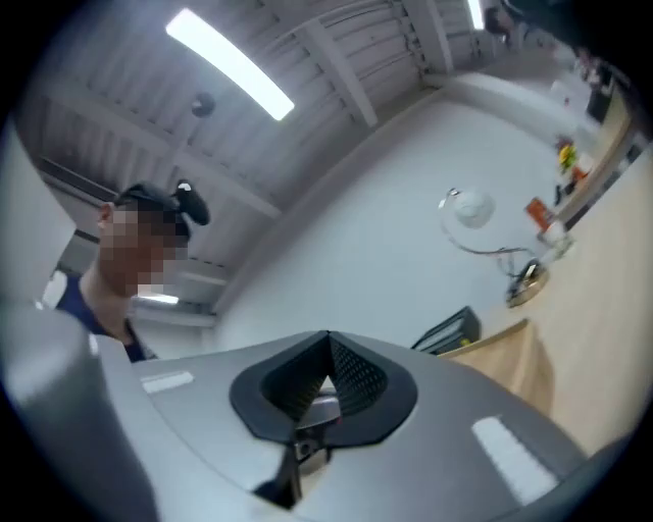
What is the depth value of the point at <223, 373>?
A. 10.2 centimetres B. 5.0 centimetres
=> B
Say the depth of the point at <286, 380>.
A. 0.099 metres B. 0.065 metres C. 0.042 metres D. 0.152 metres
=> B
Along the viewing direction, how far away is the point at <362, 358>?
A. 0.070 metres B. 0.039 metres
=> A
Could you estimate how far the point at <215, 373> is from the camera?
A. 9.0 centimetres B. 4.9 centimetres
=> B
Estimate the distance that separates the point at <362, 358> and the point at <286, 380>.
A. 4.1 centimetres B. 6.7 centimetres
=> A
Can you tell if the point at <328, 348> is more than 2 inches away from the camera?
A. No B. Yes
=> B
